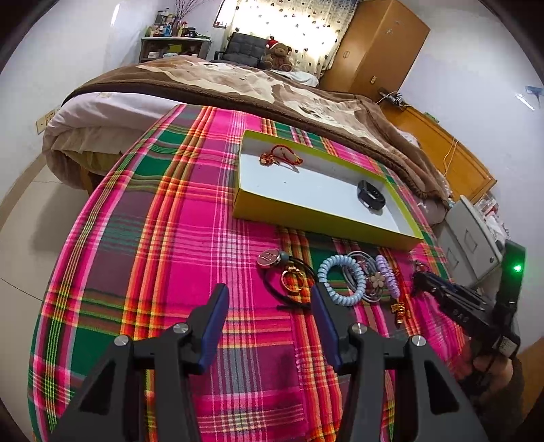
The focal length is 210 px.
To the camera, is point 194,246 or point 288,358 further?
point 194,246

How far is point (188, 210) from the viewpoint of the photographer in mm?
186

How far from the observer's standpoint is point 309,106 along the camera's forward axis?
957 millimetres

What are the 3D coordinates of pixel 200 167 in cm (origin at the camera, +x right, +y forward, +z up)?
(-8.2, 23.4, 8.0)

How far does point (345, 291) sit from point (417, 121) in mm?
1916

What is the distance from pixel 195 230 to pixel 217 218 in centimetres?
2.6

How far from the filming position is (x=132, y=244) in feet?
0.47

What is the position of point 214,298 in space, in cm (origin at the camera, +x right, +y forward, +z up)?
(-2.7, 10.0, -3.2)

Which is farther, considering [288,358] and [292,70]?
[292,70]

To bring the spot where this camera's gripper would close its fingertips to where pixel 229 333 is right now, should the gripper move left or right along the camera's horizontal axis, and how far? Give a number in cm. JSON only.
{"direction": "left", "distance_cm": 2.7}

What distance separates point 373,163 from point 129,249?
0.54 meters

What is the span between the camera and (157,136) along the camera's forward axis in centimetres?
24.4

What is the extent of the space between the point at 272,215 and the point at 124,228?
137 millimetres

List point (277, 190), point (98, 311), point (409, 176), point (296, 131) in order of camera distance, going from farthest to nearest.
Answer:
point (409, 176) > point (296, 131) > point (277, 190) > point (98, 311)

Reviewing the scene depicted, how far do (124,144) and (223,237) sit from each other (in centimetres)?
48.9

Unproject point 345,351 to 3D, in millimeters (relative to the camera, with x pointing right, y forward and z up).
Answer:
(30, 69, -46)

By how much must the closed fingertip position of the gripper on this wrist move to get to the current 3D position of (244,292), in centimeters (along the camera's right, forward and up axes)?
(-1.8, 2.6, -1.0)

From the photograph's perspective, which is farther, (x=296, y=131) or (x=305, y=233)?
(x=296, y=131)

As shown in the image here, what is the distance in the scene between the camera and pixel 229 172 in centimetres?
24.5

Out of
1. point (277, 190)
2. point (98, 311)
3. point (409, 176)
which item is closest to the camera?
point (98, 311)

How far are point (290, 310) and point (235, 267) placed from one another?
57 mm

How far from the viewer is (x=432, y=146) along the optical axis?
113.7 centimetres

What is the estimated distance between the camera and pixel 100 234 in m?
0.14

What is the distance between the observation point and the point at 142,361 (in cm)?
6.0

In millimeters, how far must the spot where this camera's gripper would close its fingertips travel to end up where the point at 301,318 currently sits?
50

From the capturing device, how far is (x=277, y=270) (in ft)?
0.59

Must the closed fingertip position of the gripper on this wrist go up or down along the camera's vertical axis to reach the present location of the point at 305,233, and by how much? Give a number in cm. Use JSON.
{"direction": "up", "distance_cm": 3.5}
